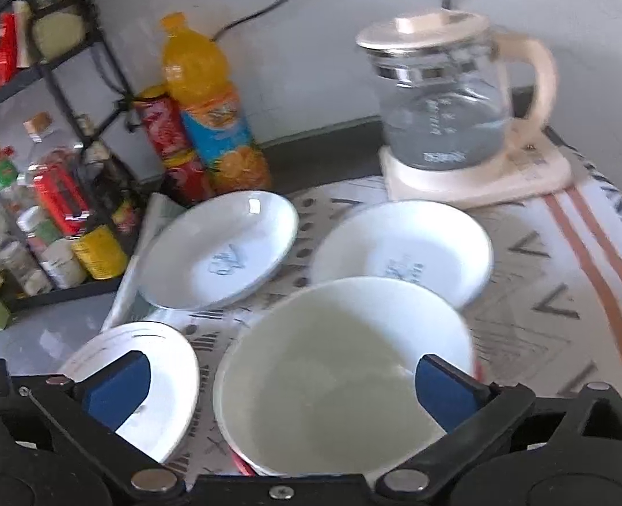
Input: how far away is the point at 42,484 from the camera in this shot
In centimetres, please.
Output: 4.7 cm
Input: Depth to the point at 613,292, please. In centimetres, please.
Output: 32.8 cm
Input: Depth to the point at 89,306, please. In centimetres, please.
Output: 55.9 cm
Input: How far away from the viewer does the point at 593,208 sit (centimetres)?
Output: 41.3 cm
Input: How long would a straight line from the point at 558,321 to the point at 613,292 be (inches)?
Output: 2.6 in
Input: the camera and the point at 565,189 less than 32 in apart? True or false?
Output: True
